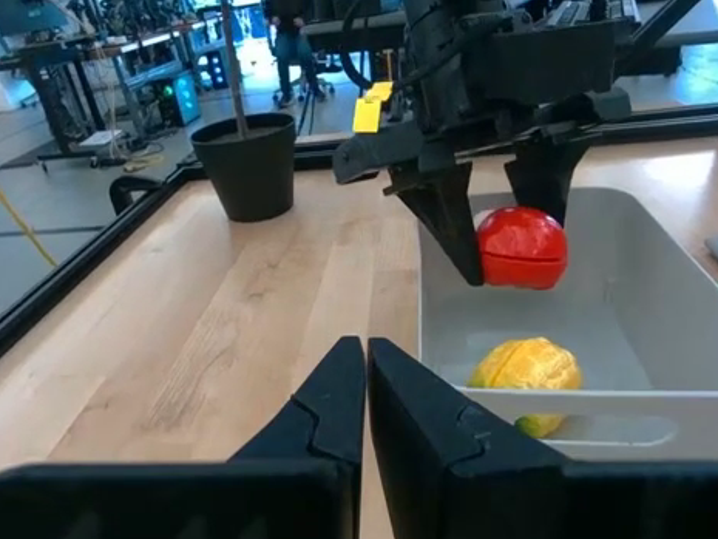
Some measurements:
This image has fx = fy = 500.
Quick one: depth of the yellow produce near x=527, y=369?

26 cm

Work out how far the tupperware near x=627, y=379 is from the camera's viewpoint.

29 cm

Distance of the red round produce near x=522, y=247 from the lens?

29 cm

